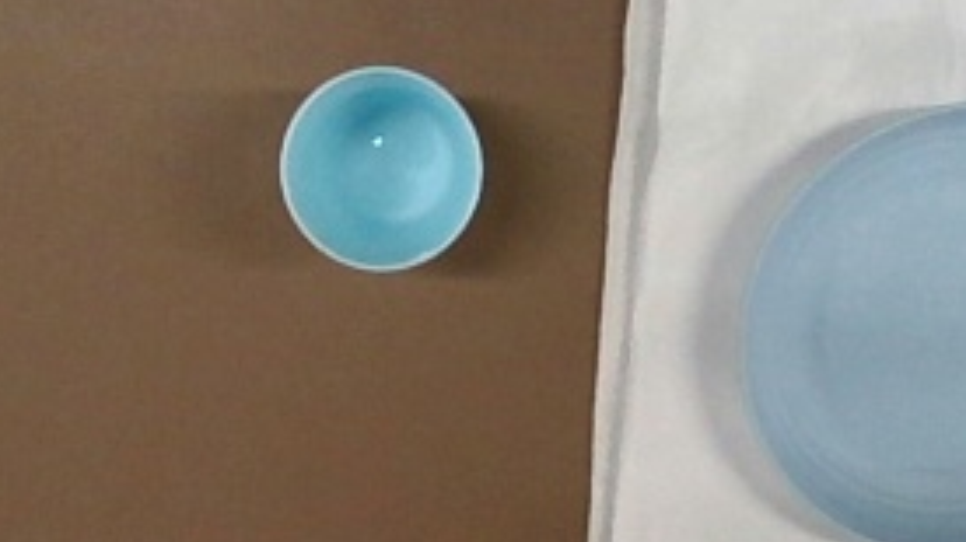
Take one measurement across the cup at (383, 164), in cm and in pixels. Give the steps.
Actual size ≈ 8.0 cm
Edges: (383, 68), (383, 271)
Size in pixels = 271 - 68 = 203 px
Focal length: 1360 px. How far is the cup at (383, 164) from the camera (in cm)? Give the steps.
Depth = focal length · actual size / size in pixels = 1360 · 8.0 / 203 = 53.6 cm
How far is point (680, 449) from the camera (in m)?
0.618
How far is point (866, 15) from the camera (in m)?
0.576
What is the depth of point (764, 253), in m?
0.588
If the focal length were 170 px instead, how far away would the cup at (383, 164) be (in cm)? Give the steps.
Depth = focal length · actual size / size in pixels = 170 · 8.0 / 203 = 6.7 cm
